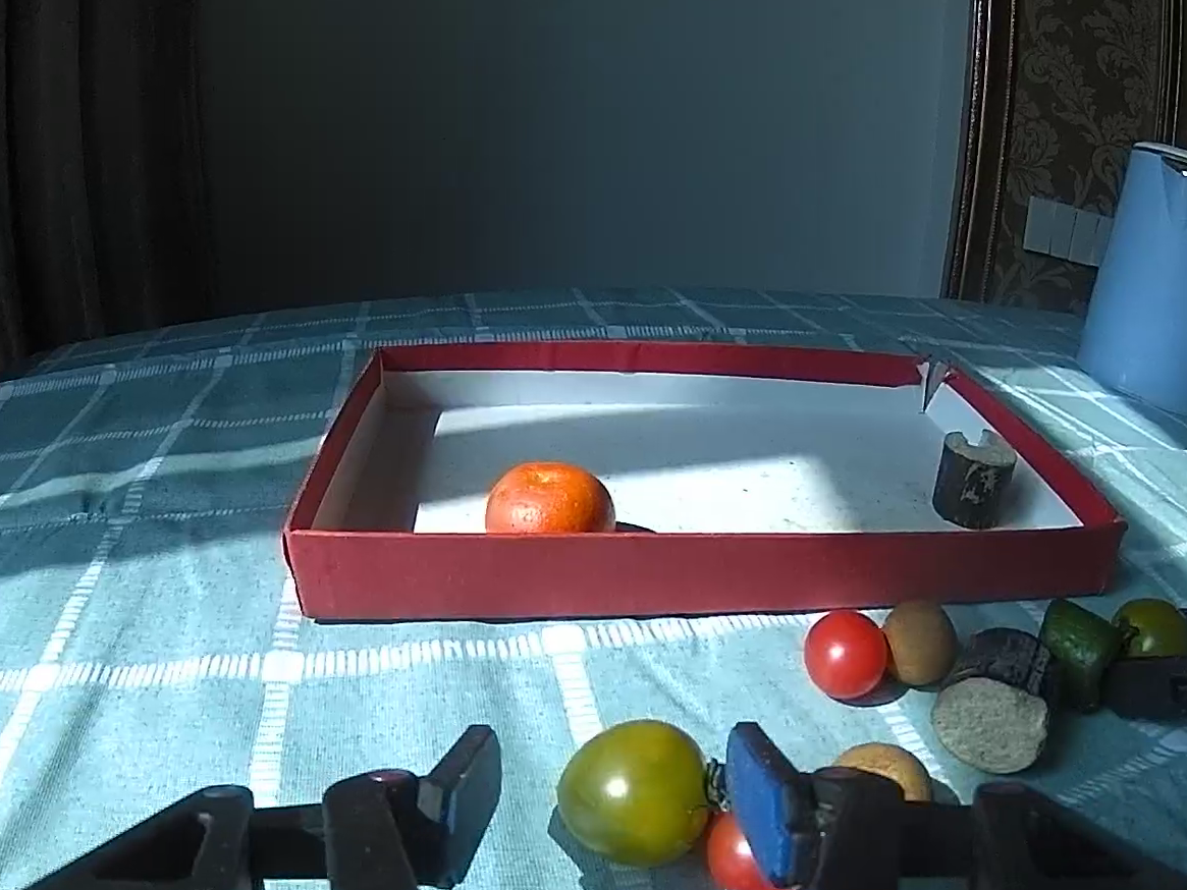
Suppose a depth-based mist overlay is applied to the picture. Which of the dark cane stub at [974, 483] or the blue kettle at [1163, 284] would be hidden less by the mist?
the dark cane stub
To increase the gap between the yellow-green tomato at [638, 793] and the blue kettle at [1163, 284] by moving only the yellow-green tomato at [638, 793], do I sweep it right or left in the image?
left
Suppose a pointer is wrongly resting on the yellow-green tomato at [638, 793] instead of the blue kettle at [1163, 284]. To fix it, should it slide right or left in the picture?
right
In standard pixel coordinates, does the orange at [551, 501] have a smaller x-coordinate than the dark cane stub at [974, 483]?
yes
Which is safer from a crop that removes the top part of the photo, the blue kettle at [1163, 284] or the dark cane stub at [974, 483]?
the dark cane stub
